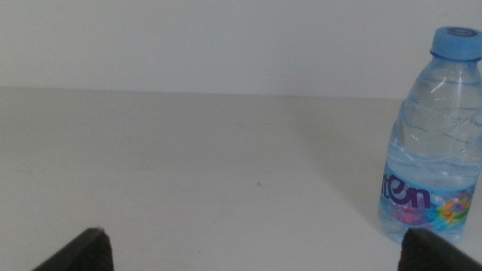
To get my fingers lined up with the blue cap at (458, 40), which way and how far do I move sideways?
Maybe 0.135m to the right.

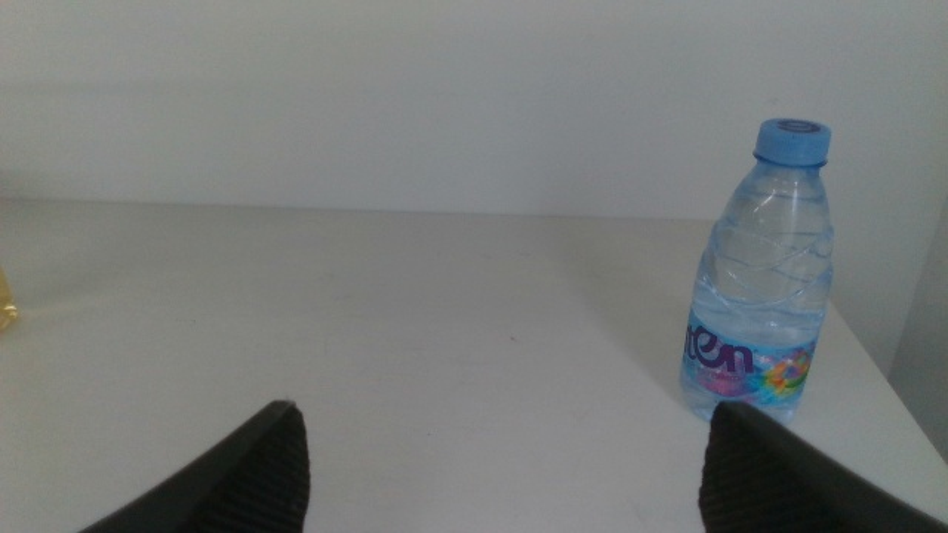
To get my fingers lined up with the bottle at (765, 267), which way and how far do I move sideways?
Maybe 0.133m to the right.

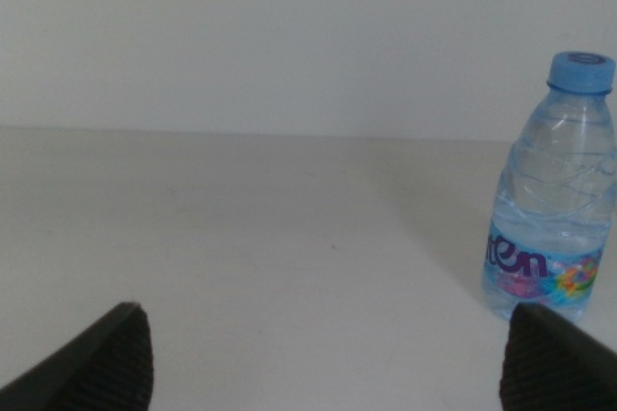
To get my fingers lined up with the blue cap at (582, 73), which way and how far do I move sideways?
Maybe 0.136m to the right.

